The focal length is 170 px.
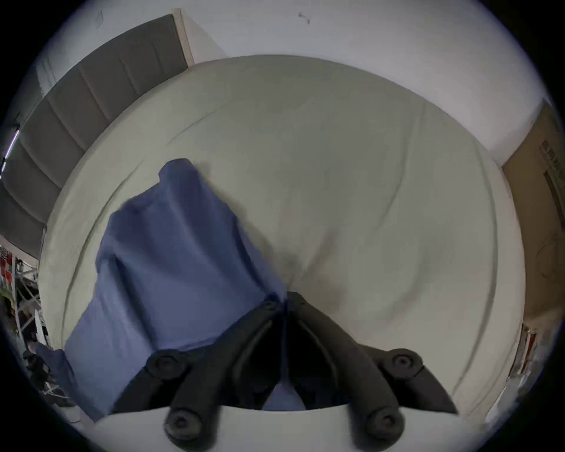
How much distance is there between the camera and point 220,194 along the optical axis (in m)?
0.139

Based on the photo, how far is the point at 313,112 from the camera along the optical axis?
191 millimetres

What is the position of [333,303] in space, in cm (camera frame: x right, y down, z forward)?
(3.5, 5.3, 10.3)

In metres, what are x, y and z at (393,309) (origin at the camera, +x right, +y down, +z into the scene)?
(0.084, 0.063, 0.098)

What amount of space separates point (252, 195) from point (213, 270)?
0.069 meters

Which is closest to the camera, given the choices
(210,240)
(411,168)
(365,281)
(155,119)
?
(365,281)

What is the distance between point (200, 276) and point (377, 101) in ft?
1.261

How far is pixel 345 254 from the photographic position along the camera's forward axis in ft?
0.381

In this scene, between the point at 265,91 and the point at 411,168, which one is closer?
the point at 411,168

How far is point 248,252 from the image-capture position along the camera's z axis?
0.407 feet

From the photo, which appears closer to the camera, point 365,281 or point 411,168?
point 365,281

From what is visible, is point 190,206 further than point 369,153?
No

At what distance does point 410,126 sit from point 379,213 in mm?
217

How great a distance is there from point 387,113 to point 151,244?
1.236 ft

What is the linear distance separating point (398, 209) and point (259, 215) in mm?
125

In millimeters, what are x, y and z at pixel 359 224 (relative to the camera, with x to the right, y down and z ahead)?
(62, -2, 125)

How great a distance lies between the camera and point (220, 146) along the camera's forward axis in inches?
6.48

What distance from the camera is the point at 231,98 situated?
0.219 metres

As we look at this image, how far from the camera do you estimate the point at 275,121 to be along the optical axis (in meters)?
0.181

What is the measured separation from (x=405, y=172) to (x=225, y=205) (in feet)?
0.632

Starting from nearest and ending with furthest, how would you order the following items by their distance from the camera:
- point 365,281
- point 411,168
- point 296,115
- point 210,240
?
point 365,281
point 210,240
point 411,168
point 296,115

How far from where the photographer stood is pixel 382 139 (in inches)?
6.72

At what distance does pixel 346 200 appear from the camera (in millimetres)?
134
